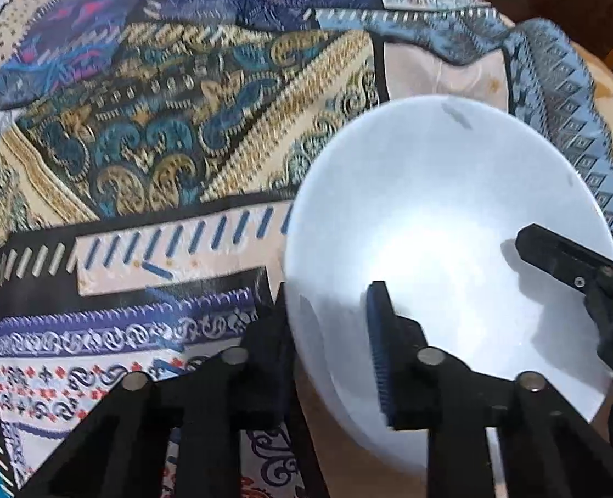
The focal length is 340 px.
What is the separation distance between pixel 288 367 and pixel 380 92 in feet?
0.447

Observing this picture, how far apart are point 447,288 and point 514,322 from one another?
0.039 metres

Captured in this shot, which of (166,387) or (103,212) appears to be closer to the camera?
(166,387)

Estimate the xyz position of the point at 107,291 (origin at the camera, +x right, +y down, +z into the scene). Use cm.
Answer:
(-8.4, 2.0, 12.5)

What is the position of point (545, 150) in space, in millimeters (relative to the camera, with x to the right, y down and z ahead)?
(111, -43, 123)

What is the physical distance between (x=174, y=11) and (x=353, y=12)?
0.150m

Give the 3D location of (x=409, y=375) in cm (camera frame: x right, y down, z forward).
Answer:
(2.4, 3.2, 7.6)

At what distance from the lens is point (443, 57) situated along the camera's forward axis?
159 millimetres

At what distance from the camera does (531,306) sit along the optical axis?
13.3 centimetres

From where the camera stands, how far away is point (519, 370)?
0.406 feet

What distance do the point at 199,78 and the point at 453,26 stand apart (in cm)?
23.4

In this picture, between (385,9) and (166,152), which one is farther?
(385,9)

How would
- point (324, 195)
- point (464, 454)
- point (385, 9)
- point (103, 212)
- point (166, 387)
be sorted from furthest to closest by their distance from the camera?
1. point (385, 9)
2. point (103, 212)
3. point (324, 195)
4. point (166, 387)
5. point (464, 454)

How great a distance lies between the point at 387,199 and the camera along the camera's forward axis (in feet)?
0.449

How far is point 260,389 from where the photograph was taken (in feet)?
0.251

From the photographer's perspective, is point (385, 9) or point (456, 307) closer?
point (456, 307)

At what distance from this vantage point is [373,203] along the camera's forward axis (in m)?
0.133

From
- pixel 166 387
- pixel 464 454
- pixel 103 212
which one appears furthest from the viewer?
pixel 103 212

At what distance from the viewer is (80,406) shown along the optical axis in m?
0.106

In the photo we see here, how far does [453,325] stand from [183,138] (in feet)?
0.480

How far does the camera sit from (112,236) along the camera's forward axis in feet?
0.428

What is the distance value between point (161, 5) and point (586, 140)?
32.8cm

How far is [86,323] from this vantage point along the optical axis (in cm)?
12.0
